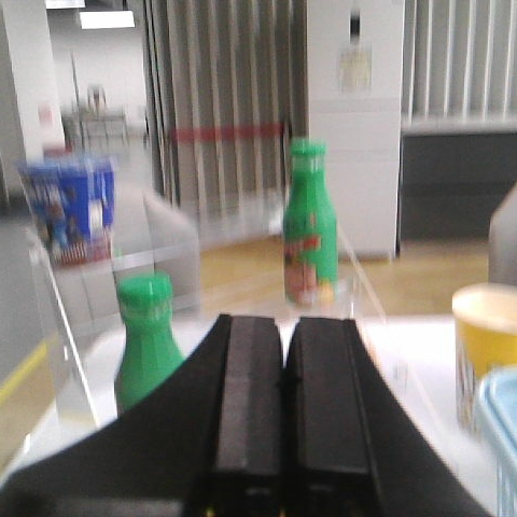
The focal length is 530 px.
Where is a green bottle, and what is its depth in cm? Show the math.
Position in the image: (309, 214)
Opposite edges: (308, 140), (312, 304)
Size in pixels = √((312 − 308)² + (304 − 140)²) = 164 px
Actual size ≈ 18.9 cm
Distance = focal length × actual size ÷ size in pixels = 530 × 18.9 ÷ 164 = 61.1 cm
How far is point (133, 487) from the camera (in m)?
0.06
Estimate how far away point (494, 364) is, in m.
0.63
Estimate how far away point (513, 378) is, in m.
0.49
